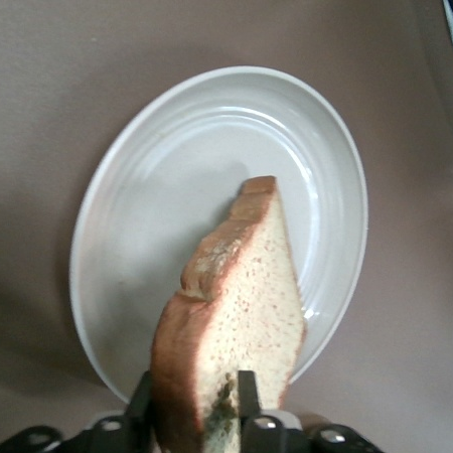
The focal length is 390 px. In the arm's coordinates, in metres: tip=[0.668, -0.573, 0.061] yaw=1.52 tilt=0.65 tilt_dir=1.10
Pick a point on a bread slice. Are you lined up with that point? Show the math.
Bread slice: pixel (233, 319)
Spot straight below the gripper: (199, 393)
Gap right in the picture ≈ 0.013 m
Gap up in the picture ≈ 0.034 m
Picture right, in the arm's axes = (cos(yaw), sin(yaw)) = (cos(1.52), sin(1.52)) = (0.051, 0.999)
Picture up, in the arm's axes = (-sin(yaw), cos(yaw)) = (-0.999, 0.051)
Move = gap right * picture right + gap up * picture up = 0.013 * (0.051, 0.999) + 0.034 * (-0.999, 0.051) = (-0.033, 0.015) m
New position = tip + move = (0.668, -0.573) + (-0.033, 0.015) = (0.635, -0.558) m
Distance to move = sqrt((-0.033)^2 + 0.015^2) = 0.036 m
Lined up (within 0.02 m)? 0.036 >= 0.02, so no
